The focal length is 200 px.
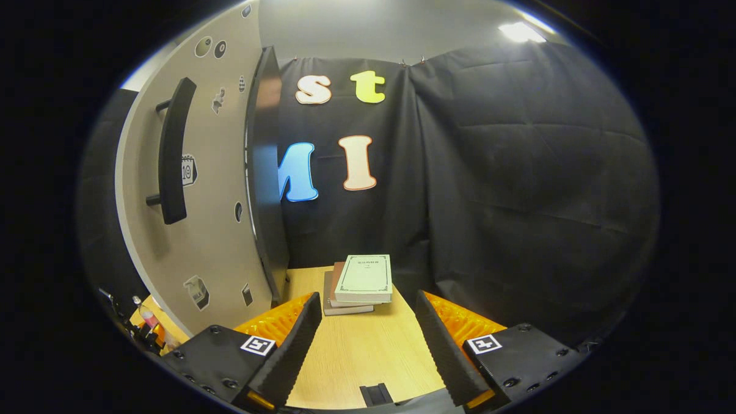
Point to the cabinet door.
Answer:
(211, 191)

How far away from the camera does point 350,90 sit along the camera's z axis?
797 millimetres

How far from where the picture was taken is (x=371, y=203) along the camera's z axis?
2.728 ft

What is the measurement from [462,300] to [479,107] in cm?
87.3

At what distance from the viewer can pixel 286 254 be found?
66.6cm

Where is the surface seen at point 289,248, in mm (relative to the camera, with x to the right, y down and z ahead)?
(-339, 201, 781)

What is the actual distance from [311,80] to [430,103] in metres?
0.588

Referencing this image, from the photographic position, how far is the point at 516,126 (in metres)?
0.475

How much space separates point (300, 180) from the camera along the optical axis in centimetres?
77.0

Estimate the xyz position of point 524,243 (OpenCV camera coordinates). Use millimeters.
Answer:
(514, 128, 474)

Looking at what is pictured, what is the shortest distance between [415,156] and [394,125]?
197mm

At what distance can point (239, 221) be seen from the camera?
0.291m

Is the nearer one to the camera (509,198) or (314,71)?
(509,198)

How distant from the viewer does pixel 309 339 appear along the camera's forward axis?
0.312 feet

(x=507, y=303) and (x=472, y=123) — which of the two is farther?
(x=472, y=123)

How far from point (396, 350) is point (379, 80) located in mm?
1209

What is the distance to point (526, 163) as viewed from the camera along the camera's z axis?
46.7cm

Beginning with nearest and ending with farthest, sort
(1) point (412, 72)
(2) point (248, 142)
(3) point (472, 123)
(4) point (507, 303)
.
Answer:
1. (2) point (248, 142)
2. (4) point (507, 303)
3. (3) point (472, 123)
4. (1) point (412, 72)
